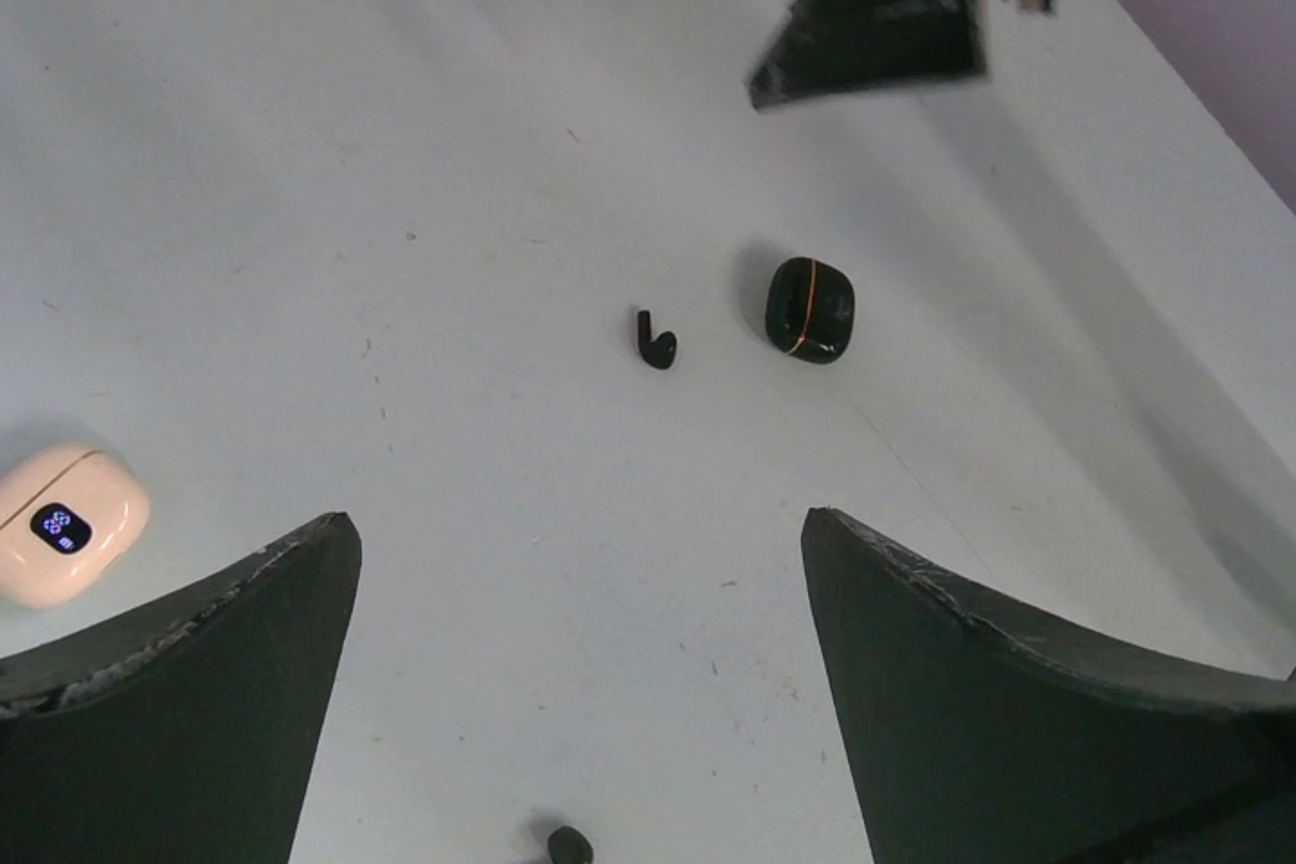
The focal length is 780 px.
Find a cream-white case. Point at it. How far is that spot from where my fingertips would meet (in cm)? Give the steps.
Where the fingertips would meet: at (578, 532), depth ≈ 14.9 cm
Cream-white case: at (53, 526), depth ≈ 25.6 cm
Ahead = object depth - fingertip depth = 25.6 - 14.9 = 10.7 cm
Right of the fingertips ≈ -17.6 cm
Down from the fingertips ≈ 1.2 cm
Distance = √(ahead² + right² + down²) = √(10.7² + (-17.6)² + 1.2²) = 20.6 cm
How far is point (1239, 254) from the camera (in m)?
0.53
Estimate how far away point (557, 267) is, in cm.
36.9
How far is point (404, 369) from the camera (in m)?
0.33
